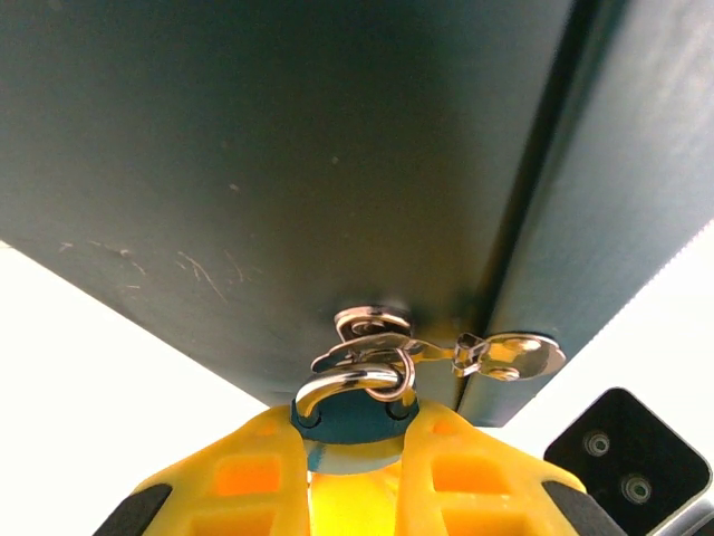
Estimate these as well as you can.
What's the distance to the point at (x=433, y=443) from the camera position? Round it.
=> about 7 centimeters
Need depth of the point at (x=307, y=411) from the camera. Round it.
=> about 8 centimeters
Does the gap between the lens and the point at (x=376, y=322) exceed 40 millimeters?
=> yep
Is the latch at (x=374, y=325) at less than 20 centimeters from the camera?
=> yep
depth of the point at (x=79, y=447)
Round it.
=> about 16 centimeters
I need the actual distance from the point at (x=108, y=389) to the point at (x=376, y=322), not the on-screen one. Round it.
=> about 13 centimeters
